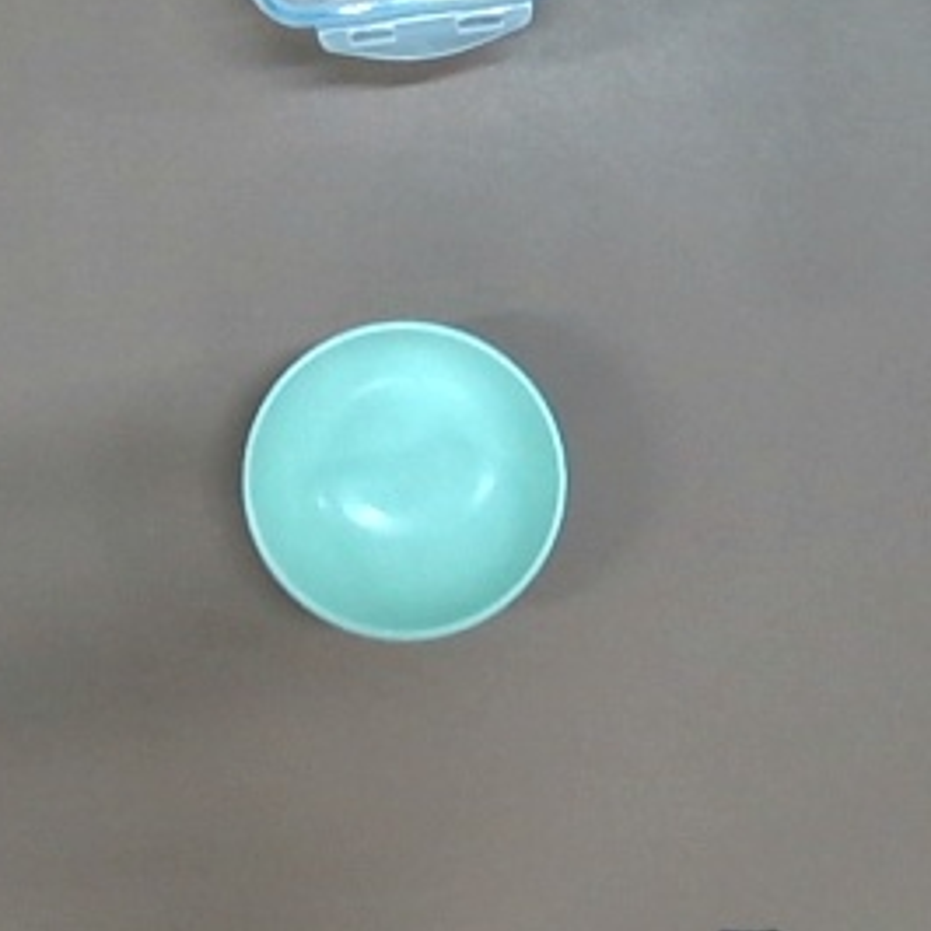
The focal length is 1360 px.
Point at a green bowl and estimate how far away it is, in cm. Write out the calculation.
Pixel: (404, 460)
Endpoints: (243, 481), (565, 481)
Apparent size = 565 − 243 = 322 px
True size ≈ 14.0 cm
Depth = focal length × true size ÷ apparent size = 1360 × 14.0 ÷ 322 = 59.1 cm
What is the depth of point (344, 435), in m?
0.608
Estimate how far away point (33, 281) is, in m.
0.600
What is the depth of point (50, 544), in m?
0.621
